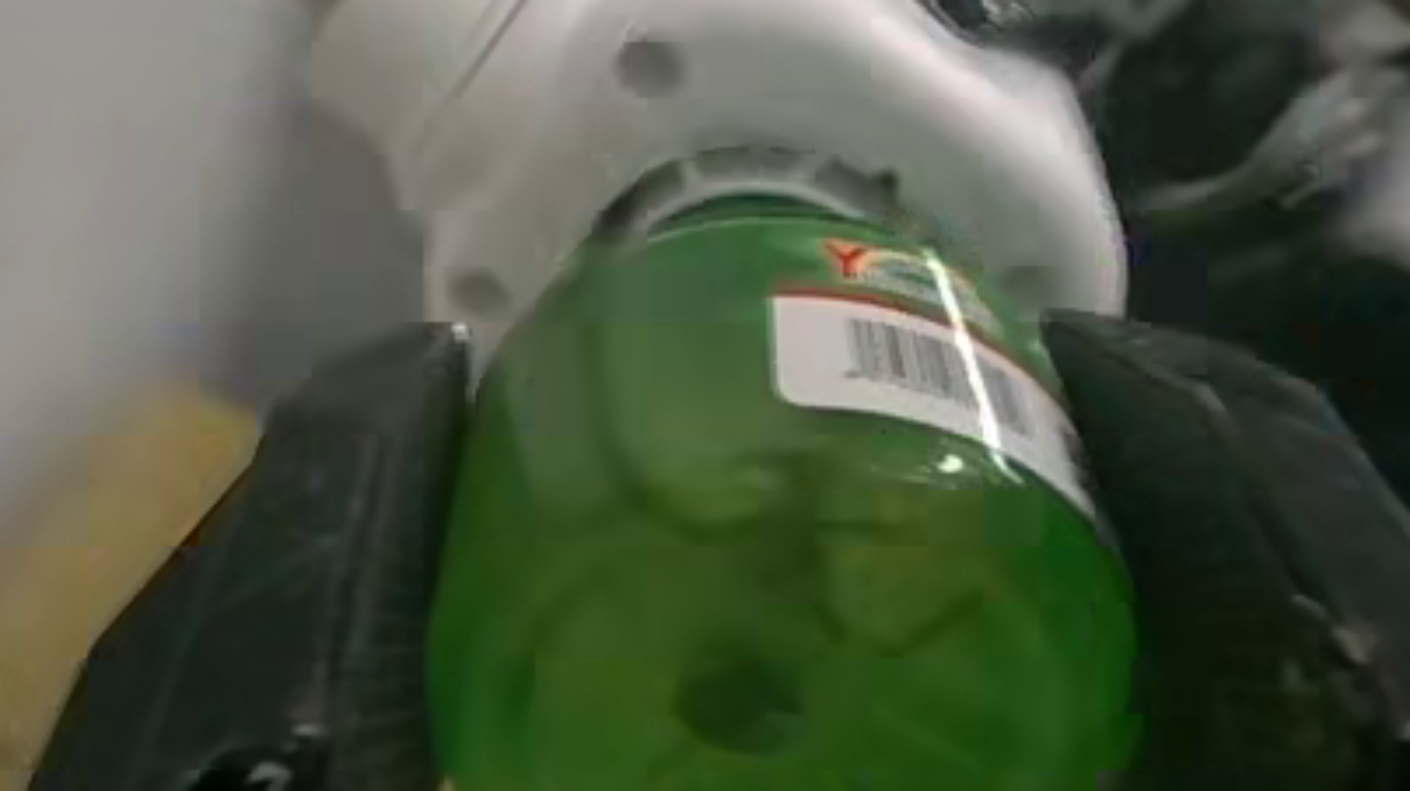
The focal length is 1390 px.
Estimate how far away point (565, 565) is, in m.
0.075
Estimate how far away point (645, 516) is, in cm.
7.4
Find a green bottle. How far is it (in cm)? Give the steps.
Position in the image: (781, 642)
Endpoints: (446, 567), (1121, 567)
Size in the image = 1121 - 446 = 675 px
Real size ≈ 3.8 cm
Distance = focal length * real size / size in the image = 1390 * 3.8 / 675 = 7.8 cm
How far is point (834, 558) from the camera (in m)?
0.074
